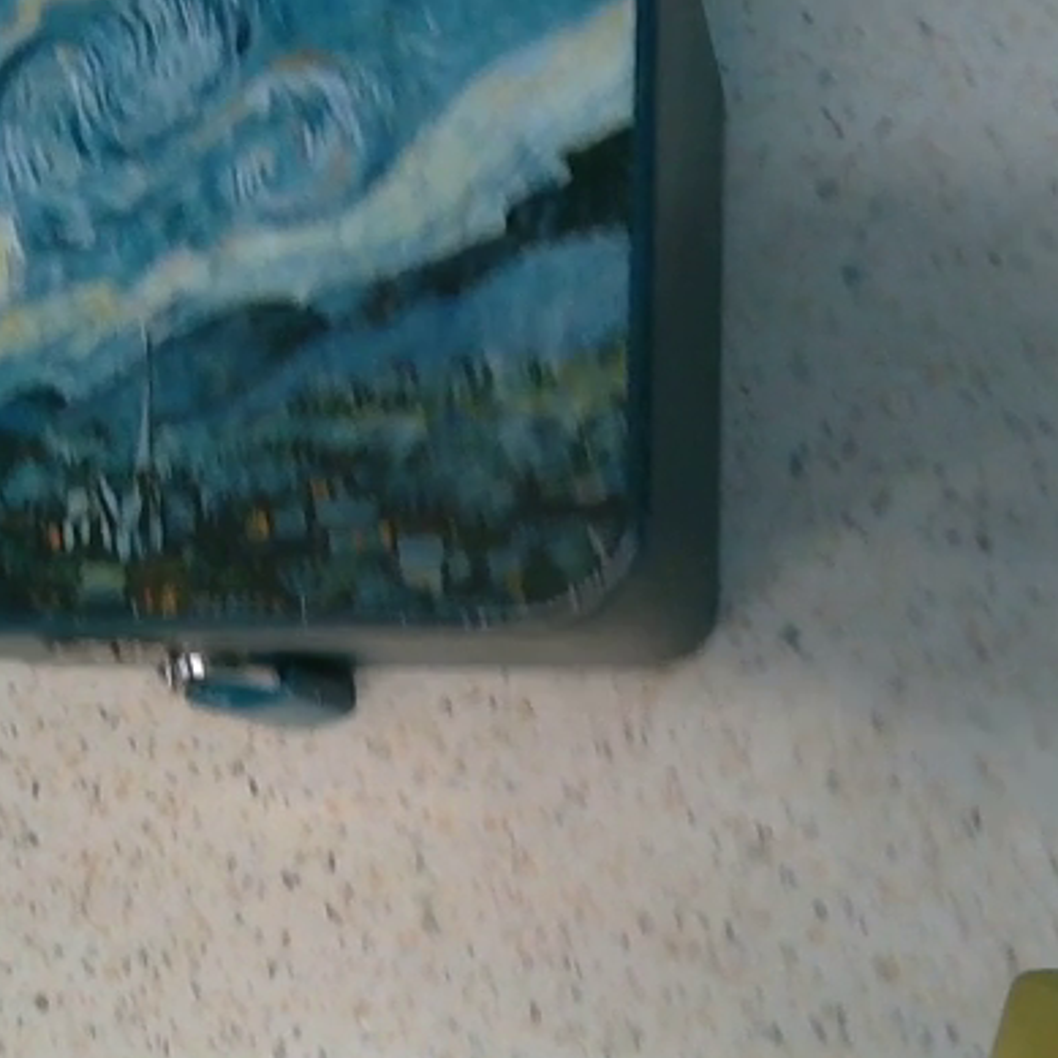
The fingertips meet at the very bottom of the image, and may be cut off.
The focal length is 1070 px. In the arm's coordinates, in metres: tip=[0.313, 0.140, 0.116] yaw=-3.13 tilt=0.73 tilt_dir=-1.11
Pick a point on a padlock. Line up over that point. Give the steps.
Padlock: pixel (267, 681)
Spot straight below the gripper: (679, 924)
Offset right in the image ≈ -0.066 m
Offset up in the image ≈ 0.045 m
Image right, in the arm's axes = (cos(yaw), sin(yaw)) = (cos(-3.13), sin(-3.13)) = (-1.000, -0.012)
Image up, in the arm's axes = (-sin(yaw), cos(yaw)) = (0.012, -1.000)
Move = offset right × image right + offset up × image up = -0.066 × (-1.000, -0.012) + 0.045 × (0.012, -1.000) = (0.067, -0.044) m
Target = tip + move = (0.313, 0.140) + (0.067, -0.044) = (0.380, 0.096) m
Length of the move = √(0.067² + (-0.044)²) = 0.080 m
Lined up to begin with (within 0.02 m)? 0.080 ≥ 0.02, so no
